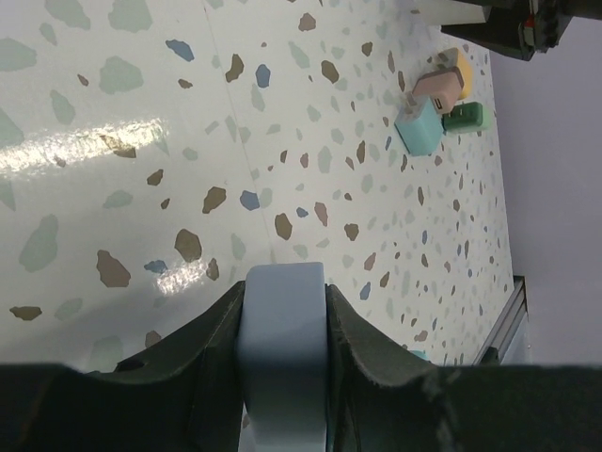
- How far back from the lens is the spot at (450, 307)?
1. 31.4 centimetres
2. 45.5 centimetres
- 2
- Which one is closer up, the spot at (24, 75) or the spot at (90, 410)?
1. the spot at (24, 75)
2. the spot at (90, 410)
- 2
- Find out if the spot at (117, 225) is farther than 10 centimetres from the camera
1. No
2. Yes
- 2
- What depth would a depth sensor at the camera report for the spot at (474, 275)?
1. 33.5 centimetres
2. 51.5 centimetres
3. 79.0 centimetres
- 2
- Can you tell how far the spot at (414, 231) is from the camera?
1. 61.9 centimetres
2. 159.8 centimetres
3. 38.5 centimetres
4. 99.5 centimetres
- 3
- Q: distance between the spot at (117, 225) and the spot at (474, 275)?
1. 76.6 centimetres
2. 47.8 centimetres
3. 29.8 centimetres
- 2
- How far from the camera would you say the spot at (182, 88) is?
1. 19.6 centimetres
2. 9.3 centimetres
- 1
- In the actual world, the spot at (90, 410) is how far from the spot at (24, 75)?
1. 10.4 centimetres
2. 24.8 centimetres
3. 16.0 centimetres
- 3
